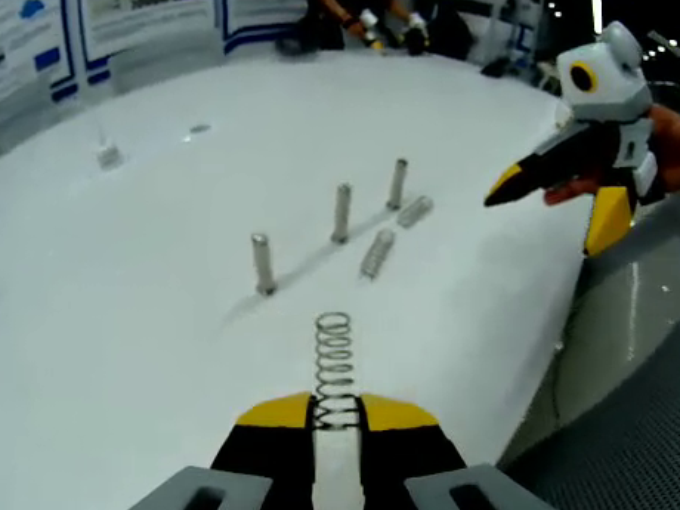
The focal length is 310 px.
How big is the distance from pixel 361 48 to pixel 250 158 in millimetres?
1324

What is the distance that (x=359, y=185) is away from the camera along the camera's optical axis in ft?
1.218

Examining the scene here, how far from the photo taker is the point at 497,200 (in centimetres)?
25.2

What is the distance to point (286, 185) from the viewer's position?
36.2cm

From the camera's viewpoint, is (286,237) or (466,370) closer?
(466,370)

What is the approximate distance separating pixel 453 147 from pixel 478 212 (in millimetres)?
188

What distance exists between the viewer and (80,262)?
0.251 m

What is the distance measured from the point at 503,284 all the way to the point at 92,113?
100.7cm

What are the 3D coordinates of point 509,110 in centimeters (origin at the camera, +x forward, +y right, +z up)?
(75.0, 49.8, 41.8)

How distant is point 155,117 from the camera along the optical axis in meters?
0.541

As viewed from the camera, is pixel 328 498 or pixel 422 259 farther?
pixel 422 259

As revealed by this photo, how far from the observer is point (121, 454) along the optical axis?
139 mm

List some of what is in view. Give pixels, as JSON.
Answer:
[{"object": "spring", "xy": [334, 357]}]

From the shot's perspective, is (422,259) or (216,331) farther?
(422,259)

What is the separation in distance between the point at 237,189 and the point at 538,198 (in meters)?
0.418

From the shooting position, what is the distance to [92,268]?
24.8 centimetres

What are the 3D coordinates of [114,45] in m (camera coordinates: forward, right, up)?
(1.229, -1.380, 1.294)

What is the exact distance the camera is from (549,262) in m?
0.298
